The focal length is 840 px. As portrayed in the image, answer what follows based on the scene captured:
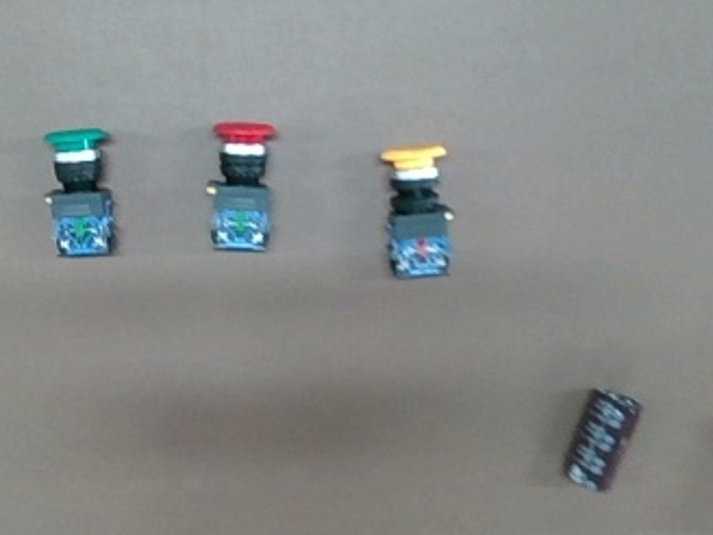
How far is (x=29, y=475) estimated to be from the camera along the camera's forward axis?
560 millimetres

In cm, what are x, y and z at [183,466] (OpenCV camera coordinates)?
(-11.9, 13.7, 56.9)

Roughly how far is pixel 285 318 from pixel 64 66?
0.716ft

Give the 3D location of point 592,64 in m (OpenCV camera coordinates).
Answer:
(0.145, -0.127, 0.552)

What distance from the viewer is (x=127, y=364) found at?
0.554 meters

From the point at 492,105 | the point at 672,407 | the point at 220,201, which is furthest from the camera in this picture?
the point at 672,407

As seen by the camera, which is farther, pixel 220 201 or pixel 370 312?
pixel 370 312

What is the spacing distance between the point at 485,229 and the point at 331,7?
0.172 meters

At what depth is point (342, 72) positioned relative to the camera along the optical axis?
53.9 cm

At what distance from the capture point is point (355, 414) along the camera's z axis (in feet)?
1.883

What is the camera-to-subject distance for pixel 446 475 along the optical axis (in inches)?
23.08

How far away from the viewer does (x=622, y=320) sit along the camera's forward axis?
580mm

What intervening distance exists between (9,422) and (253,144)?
25.6cm

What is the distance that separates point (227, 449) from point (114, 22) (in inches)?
11.49

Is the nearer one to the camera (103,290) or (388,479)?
(103,290)

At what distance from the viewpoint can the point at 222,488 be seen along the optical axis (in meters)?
0.574

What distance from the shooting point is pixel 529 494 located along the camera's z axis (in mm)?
594

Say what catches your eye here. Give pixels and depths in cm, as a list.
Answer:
- green-capped button [81, 194]: 50.8 cm
